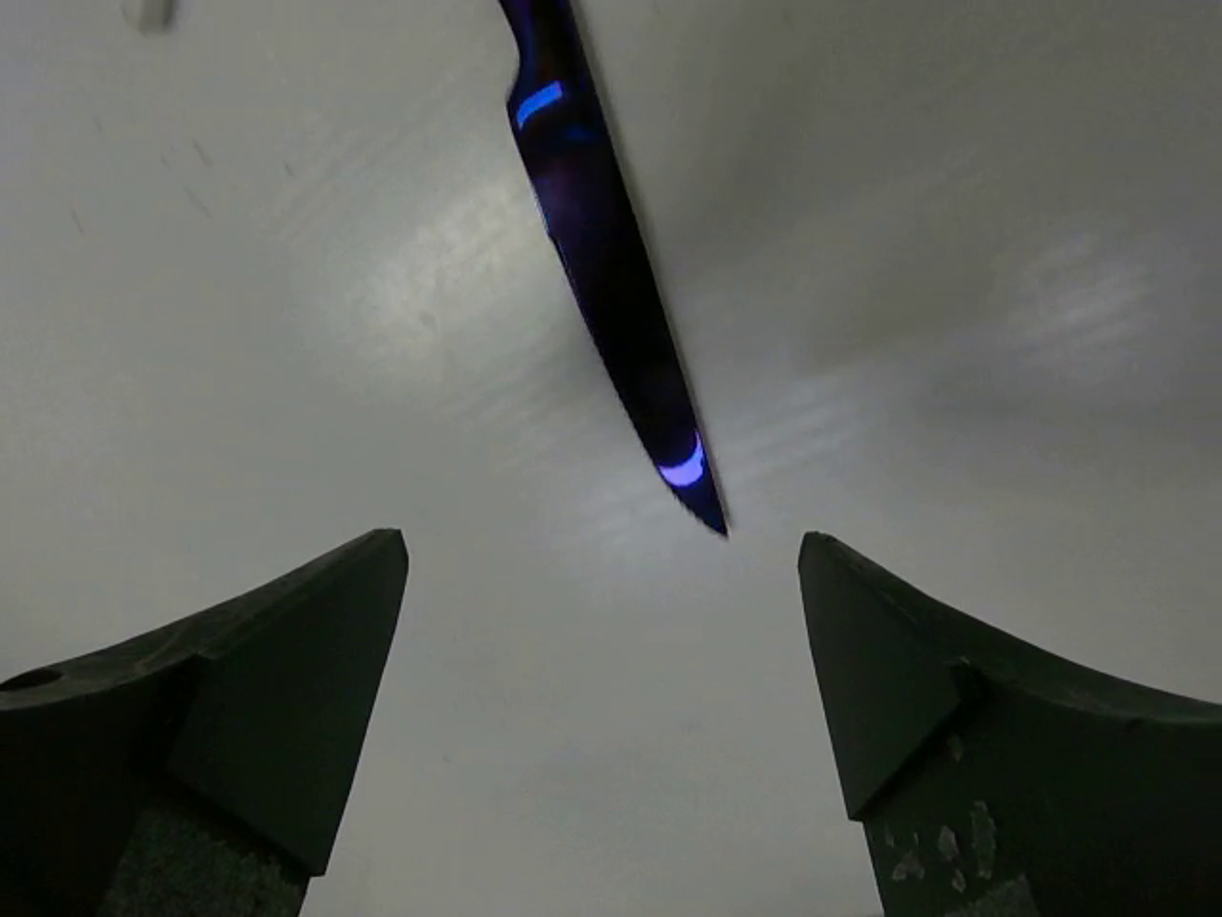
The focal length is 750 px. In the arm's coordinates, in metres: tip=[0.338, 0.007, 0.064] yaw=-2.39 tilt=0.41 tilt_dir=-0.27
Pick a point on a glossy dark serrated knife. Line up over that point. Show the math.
Glossy dark serrated knife: at (558, 123)
Going straight down, the gripper lands at: (649, 434)
Gap right in the picture ≈ -0.019 m
Gap up in the picture ≈ 0.073 m
Picture right, in the arm's axes = (cos(yaw), sin(yaw)) = (cos(-2.39), sin(-2.39)) = (-0.731, -0.683)
Picture up, in the arm's axes = (-sin(yaw), cos(yaw)) = (0.683, -0.731)
Move = gap right * picture right + gap up * picture up = -0.019 * (-0.731, -0.683) + 0.073 * (0.683, -0.731) = (0.064, -0.040) m
Target = tip + move = (0.338, 0.007) + (0.064, -0.040) = (0.402, -0.033) m
Distance to move = sqrt(0.064^2 + (-0.040)^2) = 0.075 m
Lined up before the move (within 0.02 m)? 0.075 >= 0.02, so no
